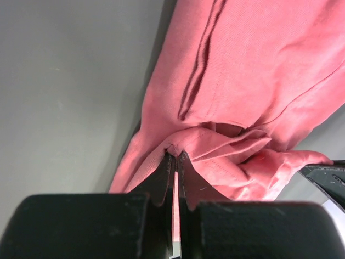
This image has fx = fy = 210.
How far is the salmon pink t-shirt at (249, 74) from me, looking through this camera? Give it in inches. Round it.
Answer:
6 inches.
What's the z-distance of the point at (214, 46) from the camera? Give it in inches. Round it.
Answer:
5 inches or so.
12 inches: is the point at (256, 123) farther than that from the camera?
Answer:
no
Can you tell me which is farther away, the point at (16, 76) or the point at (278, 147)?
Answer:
The point at (278, 147) is deeper.
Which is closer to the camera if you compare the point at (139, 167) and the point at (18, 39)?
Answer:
Should be the point at (18, 39).
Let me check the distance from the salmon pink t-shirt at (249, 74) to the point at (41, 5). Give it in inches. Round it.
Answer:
About 5 inches apart.
